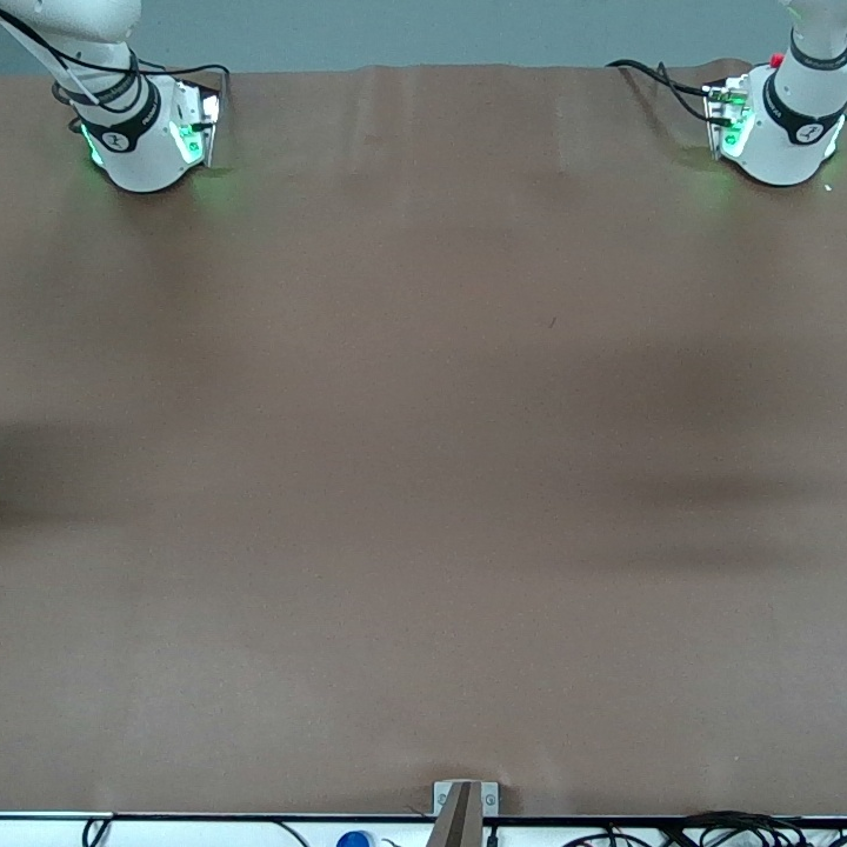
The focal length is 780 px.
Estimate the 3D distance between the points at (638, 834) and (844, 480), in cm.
55.6
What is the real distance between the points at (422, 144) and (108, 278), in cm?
55.8
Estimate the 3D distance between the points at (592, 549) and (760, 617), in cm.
23.6
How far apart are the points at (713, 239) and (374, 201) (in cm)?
55.4
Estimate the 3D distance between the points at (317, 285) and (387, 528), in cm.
41.2
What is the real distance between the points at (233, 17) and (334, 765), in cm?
239.0
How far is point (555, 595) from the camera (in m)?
1.051
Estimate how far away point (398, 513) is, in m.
1.096
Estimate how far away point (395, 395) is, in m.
1.157
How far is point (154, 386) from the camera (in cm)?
117.5
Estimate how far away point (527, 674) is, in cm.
101.5
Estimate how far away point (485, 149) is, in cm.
130.1
